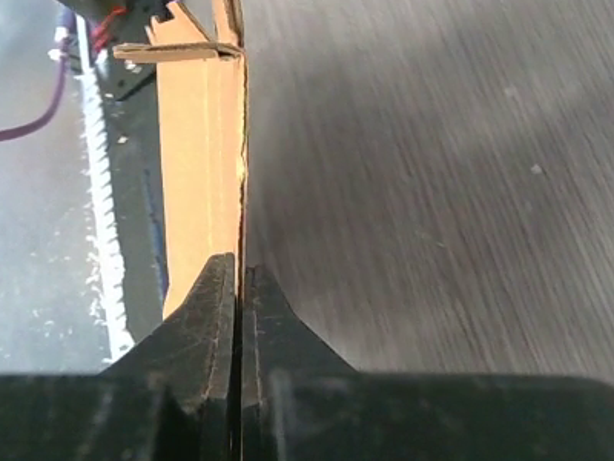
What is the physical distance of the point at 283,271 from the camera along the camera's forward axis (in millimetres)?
319

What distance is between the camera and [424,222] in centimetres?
27.0

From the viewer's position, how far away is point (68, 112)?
0.484 meters

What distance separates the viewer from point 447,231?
0.863 feet

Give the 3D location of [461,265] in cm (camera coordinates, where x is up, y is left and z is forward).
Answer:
(-1.4, -6.4, 25.8)

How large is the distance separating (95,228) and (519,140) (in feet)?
1.023

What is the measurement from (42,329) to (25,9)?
0.319 meters

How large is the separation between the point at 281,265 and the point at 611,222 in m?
0.157

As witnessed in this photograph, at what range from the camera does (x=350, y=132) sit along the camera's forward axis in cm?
30.0

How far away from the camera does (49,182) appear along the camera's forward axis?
49.4 centimetres

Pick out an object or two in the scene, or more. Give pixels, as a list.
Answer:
- paper box (203,139)

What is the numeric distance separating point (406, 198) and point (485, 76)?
2.46 inches

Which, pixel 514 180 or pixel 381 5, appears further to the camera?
pixel 381 5

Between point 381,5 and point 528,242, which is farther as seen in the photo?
point 381,5

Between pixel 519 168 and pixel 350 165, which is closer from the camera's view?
pixel 519 168

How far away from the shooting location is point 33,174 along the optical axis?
0.515m

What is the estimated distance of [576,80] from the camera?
0.770ft

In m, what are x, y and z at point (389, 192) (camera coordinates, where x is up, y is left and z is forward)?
(0.018, -0.038, 0.283)
